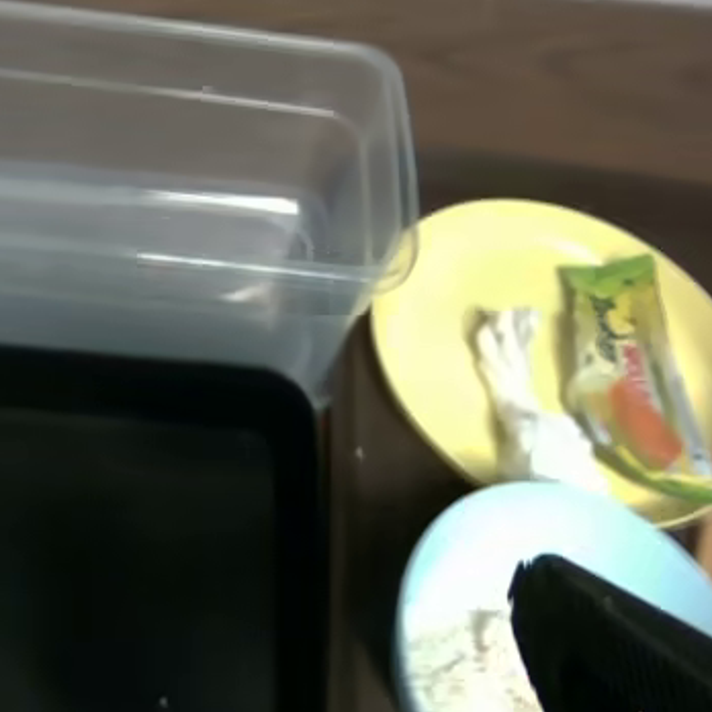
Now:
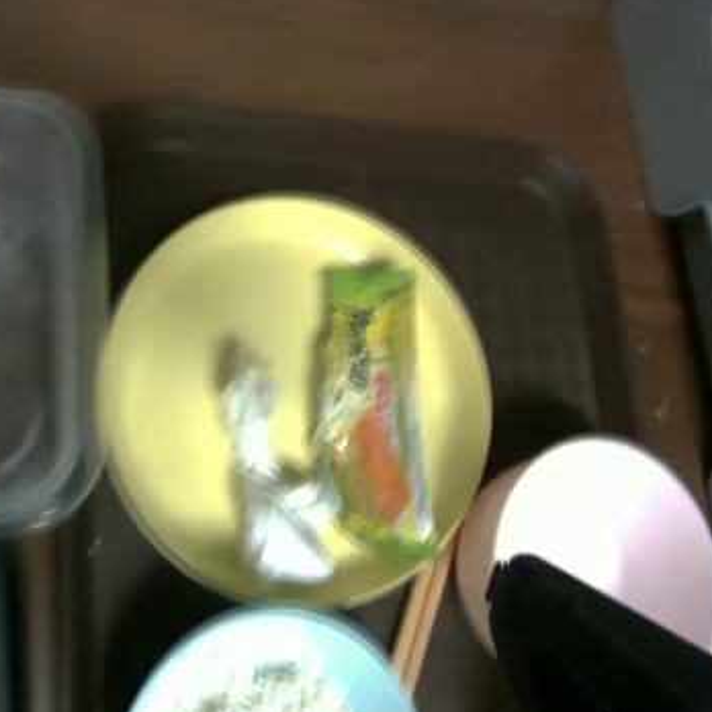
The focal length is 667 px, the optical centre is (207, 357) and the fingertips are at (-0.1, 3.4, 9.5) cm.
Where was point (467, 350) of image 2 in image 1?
out of view
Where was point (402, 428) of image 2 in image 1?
[661, 390]
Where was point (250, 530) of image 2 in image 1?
[516, 447]
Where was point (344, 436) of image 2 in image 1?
[600, 394]
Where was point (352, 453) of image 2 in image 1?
[612, 409]
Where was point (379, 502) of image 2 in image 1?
[648, 451]
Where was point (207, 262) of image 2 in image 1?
[448, 251]
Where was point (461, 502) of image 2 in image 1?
out of view
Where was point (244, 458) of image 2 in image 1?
[501, 395]
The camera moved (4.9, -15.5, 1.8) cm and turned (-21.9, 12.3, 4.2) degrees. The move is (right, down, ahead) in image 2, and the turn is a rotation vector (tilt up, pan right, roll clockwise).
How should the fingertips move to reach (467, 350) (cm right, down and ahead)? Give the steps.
In image 1: out of view, so can't triangulate
Estimated depth ≈ 32.5 cm
Right of the camera = (x - centre x) × depth / focal length = (467 - 207) × 32.5 / 667 = 12.7 cm
Down from the camera = (y - centre y) × depth / focal length = (350 - 357) × 32.5 / 667 = -0.3 cm
Offset = (right, down, depth) - fingertips = (12.7, -0.3, 32.5) - (-0.1, 3.4, 9.5) = (12.8, -3.7, 23.0) cm
Would closing now pinch that exact spot? no
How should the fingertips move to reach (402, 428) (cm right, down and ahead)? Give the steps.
In image 1: (661, 390)
Lens distortion: small
Without the rotation = (661, 390) rotated by (21.9, -12.3, -4.2) degrees = (487, 109)
Shift in y = 109 - 428 = -319 px
Pixels from centre = 109 - 357 = -248 px
Depth = (focal length × move down - pixels from centre × move ahead) / shift = (667 × (-15.5) - (-248) × 1.8) / (-319) = (-10338.5 - (-446.4)) / (-319) = -9892.1 / (-319) = 31.0 cm
Right of the camera = (x - centre x) × depth / focal length = (402 - 207) × 31.0 / 667 = 9.1 cm
Down from the camera = (y - centre y) × depth / focal length = (428 - 357) × 31.0 / 667 = 3.3 cm
Offset = (right, down, depth) - fingertips = (9.1, 3.3, 31.0) - (-0.1, 3.4, 9.5) = (9.2, -0.1, 21.5) cm
Would closing now pinch that exact spot? no
